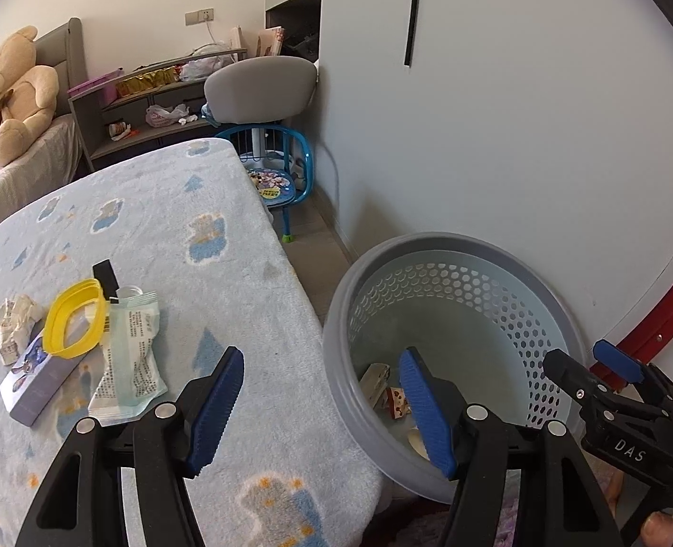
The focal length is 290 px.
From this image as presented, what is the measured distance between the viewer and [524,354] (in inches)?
11.50

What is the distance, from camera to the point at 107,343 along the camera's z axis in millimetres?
167

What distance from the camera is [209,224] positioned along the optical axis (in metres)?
0.327

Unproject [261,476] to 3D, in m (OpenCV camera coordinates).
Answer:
(-0.048, 0.134, 0.154)

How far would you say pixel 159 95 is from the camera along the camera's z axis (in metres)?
1.082

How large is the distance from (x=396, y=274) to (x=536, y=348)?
0.193 m

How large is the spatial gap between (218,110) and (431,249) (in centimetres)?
83.3

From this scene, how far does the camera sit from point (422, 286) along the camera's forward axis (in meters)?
0.342

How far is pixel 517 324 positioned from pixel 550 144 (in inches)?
8.73

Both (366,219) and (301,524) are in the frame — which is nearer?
(301,524)

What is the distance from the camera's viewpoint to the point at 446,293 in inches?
13.74

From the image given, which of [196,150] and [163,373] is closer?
[163,373]

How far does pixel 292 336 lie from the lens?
233 mm

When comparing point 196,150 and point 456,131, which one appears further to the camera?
point 196,150

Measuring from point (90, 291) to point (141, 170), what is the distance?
1.175 ft

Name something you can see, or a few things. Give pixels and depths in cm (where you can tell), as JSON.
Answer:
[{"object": "small purple box", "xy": [38, 382]}, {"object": "teddy bear", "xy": [7, 105]}, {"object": "pale green wipes packet", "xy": [133, 347], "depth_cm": 17.8}, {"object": "yellow ring-shaped lid", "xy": [76, 318]}, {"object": "crumpled paper wrapper", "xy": [16, 318]}]

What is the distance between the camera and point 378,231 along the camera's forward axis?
2.397ft

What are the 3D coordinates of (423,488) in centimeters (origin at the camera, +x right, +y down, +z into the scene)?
(5.5, 13.0, 13.7)
